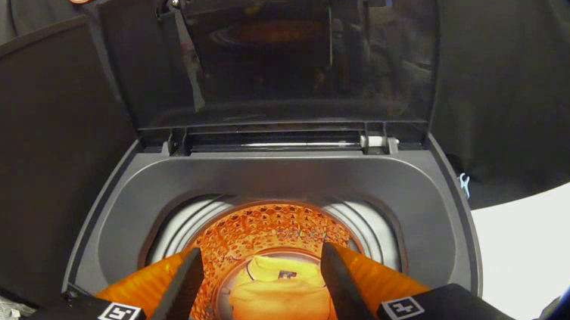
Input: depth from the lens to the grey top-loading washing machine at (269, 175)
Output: 249 mm
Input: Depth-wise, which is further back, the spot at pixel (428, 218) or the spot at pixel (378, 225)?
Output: the spot at pixel (378, 225)
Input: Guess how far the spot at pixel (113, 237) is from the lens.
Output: 189 mm
